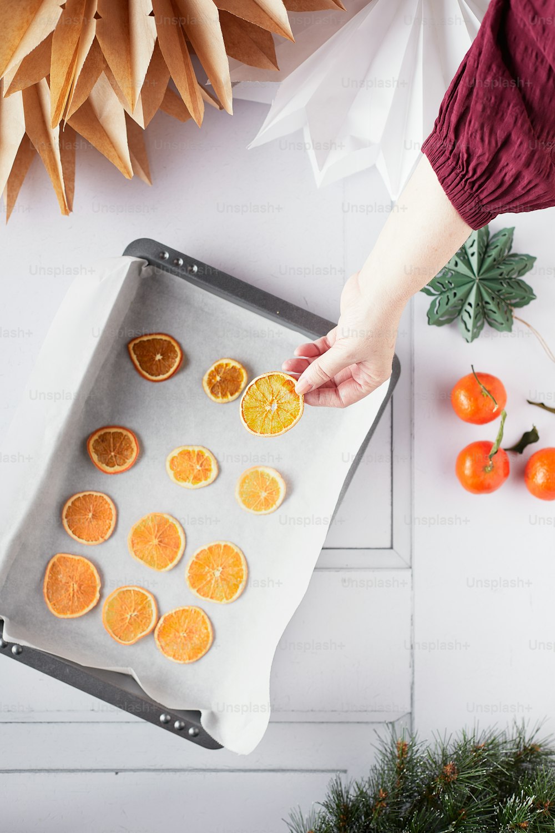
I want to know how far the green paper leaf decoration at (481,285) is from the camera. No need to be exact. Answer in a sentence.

The green paper leaf decoration at (481,285) sits about 818 mm away.

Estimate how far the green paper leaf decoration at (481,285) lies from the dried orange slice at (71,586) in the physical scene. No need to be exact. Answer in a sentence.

My estimate is 480 mm.

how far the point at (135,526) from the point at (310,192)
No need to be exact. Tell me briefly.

roughly 367 mm

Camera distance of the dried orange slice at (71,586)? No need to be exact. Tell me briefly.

About 829 mm from the camera.

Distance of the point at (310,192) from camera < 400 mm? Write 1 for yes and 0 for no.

0

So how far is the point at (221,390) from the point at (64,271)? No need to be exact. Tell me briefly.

197 mm or so.

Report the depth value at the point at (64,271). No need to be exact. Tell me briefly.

Approximately 861 mm.

